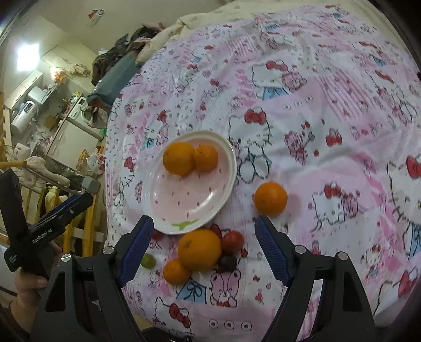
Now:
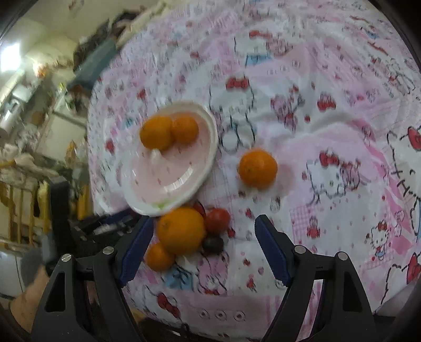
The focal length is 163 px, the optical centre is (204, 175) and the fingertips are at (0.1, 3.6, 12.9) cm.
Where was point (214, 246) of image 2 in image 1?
[228, 264]
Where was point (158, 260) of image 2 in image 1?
[174, 275]
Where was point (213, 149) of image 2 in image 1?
[232, 178]
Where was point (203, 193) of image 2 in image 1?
[220, 217]
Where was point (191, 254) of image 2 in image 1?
[206, 270]
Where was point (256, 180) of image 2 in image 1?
[269, 208]
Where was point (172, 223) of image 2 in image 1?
[191, 242]
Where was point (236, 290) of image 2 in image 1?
[246, 302]
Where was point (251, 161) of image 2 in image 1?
[265, 191]
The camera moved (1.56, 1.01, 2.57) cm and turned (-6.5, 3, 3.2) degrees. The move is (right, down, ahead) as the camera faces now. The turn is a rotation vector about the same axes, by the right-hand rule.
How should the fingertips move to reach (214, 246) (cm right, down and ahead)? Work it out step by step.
Match in image 1: (228, 264)
Lens distortion: too large to triangulate
Depth by eye ≈ 17.4 cm
Right of the camera ≈ 1.2 cm
Down from the camera ≈ 8.2 cm
From the fingertips = (right, down, depth) - fingertips = (1.2, 8.2, 17.4) - (0.1, 3.6, 12.9) = (1.1, 4.6, 4.5) cm
Is that point where the fingertips would close? no
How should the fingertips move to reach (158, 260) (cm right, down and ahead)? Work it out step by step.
Match in image 1: (174, 275)
Lens distortion: too large to triangulate
Depth by eye ≈ 18.7 cm
Right of the camera ≈ -6.0 cm
Down from the camera ≈ 11.2 cm
From the fingertips = (right, down, depth) - fingertips = (-6.0, 11.2, 18.7) - (0.1, 3.6, 12.9) = (-6.1, 7.6, 5.8) cm
Is that point where the fingertips would close? no
